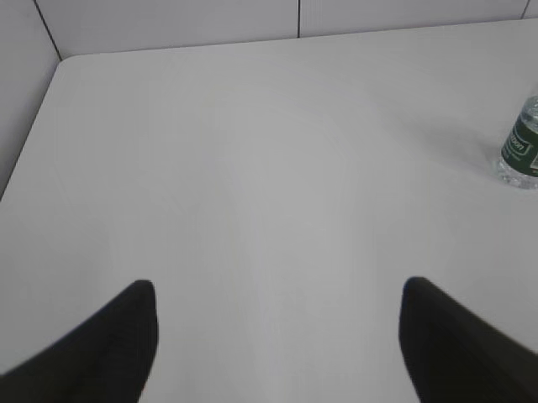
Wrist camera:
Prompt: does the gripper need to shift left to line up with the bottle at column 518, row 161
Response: No

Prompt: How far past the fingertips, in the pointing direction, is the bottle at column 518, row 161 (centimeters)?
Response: It's 31.6cm.

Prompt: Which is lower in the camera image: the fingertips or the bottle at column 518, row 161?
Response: In the camera image, the fingertips appear lower than the bottle at column 518, row 161.

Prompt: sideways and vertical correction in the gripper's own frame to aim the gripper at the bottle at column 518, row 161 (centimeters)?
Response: It's 25.4cm right and 5.4cm down in the gripper's frame.

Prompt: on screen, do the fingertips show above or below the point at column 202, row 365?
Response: In the 2D image, the fingertips are above the point at column 202, row 365.

